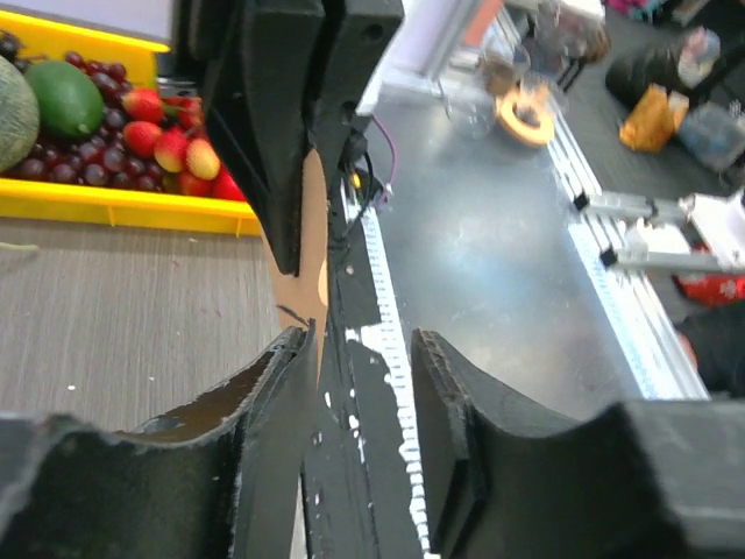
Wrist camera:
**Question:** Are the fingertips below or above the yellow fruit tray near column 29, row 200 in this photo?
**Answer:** below

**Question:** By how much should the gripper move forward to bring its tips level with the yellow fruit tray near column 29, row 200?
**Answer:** 24.6 centimeters

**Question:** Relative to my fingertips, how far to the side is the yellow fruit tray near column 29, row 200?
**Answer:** left 31.3 centimeters

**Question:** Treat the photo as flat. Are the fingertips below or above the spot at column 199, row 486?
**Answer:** above

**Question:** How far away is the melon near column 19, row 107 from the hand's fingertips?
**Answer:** 41.0 centimeters

